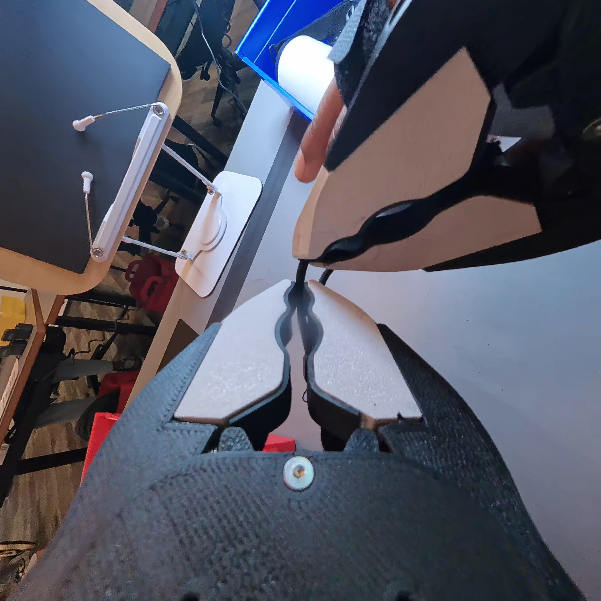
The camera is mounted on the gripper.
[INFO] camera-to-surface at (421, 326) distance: 9.0 inches
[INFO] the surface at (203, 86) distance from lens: 101.4 inches
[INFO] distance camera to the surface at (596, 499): 5.9 inches
